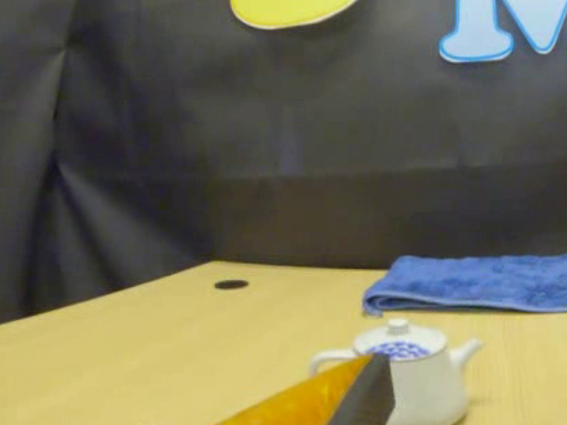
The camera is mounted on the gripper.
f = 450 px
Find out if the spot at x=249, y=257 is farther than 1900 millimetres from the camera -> no
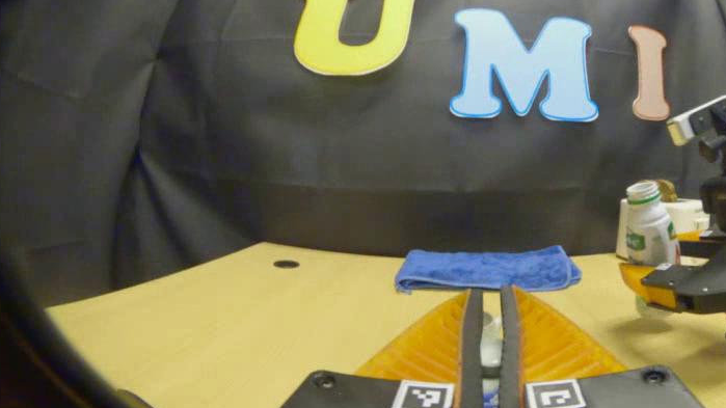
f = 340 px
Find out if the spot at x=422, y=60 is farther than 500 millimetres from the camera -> yes
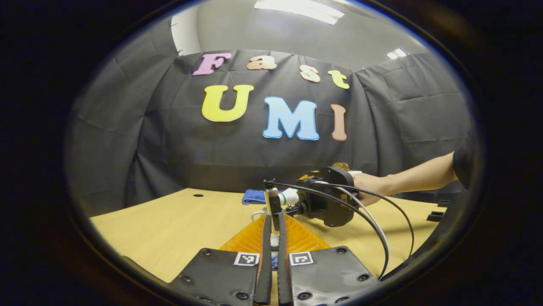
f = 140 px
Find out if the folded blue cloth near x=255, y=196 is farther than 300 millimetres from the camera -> yes
